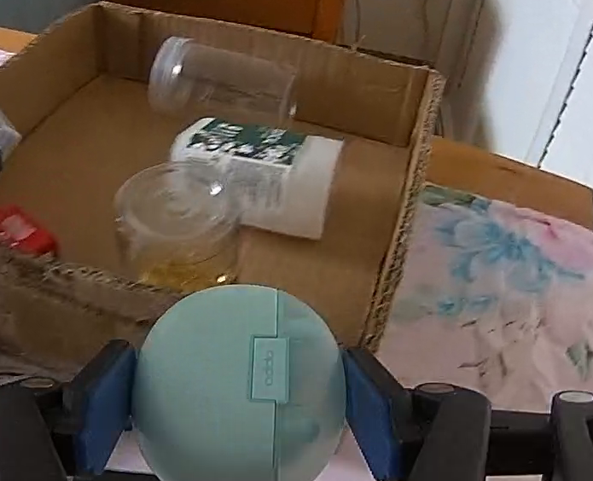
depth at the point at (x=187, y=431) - 118 mm
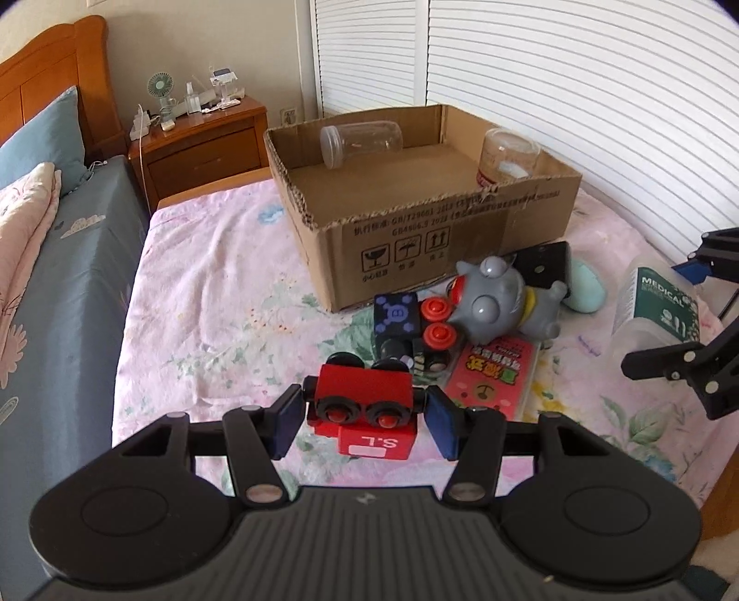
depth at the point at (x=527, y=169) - 227 mm
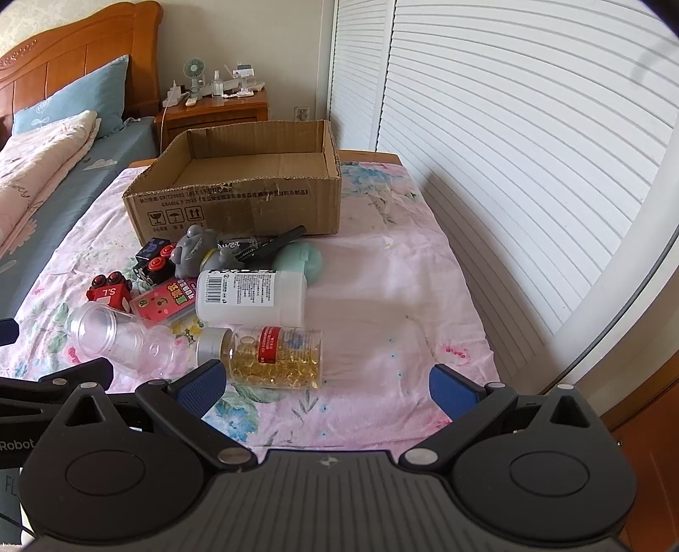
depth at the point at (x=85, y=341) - 203 mm
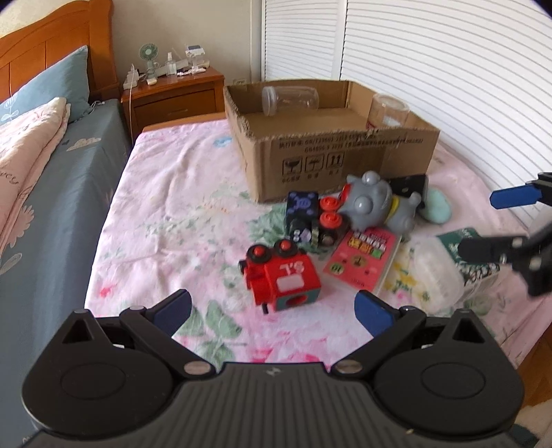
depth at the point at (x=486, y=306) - 175 mm
